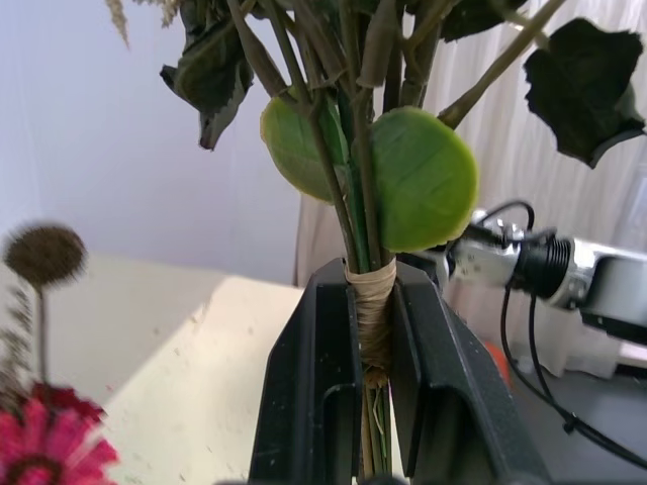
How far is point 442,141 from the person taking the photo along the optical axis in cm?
7.0

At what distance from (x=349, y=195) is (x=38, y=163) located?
0.891 m

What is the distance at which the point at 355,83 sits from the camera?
7.2 cm

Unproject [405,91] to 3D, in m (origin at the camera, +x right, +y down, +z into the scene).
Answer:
(0.015, -0.029, 0.075)

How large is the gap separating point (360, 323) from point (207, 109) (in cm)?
6.5

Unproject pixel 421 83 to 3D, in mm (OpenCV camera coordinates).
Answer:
(18, -30, 75)

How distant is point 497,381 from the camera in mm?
64

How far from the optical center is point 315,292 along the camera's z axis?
0.078 metres

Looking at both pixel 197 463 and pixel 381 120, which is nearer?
pixel 381 120

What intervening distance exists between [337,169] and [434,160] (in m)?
0.018

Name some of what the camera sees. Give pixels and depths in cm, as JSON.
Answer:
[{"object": "flower bouquet", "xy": [371, 304], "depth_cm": 8.0}]

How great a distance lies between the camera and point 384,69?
0.069 meters

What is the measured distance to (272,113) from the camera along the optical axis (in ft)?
0.274

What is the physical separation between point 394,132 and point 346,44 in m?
0.018

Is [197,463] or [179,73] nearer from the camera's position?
[179,73]

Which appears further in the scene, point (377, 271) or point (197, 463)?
point (197, 463)

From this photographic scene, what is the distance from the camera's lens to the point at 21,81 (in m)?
0.699

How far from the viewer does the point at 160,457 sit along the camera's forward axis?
1.180 ft
